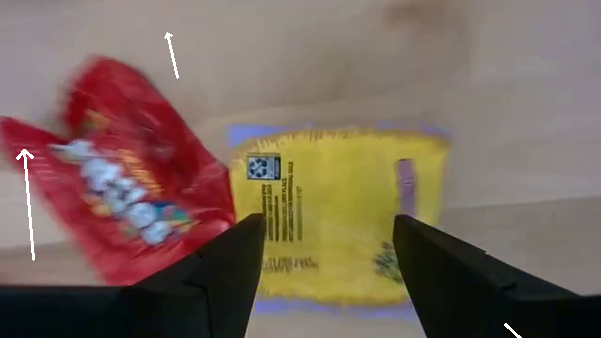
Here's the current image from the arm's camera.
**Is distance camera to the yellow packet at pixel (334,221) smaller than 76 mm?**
no

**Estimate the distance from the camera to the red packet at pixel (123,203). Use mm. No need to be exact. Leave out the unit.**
115

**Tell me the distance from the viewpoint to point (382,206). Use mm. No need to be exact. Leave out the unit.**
117

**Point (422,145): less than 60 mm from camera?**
no

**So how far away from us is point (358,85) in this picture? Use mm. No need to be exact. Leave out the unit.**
112

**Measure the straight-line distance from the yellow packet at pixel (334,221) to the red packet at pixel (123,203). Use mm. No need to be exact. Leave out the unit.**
81

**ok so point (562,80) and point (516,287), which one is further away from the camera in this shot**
point (562,80)

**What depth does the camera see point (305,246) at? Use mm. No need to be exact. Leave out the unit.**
125

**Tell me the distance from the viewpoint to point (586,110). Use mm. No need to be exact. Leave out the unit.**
110

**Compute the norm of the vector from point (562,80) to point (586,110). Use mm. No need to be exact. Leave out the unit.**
15

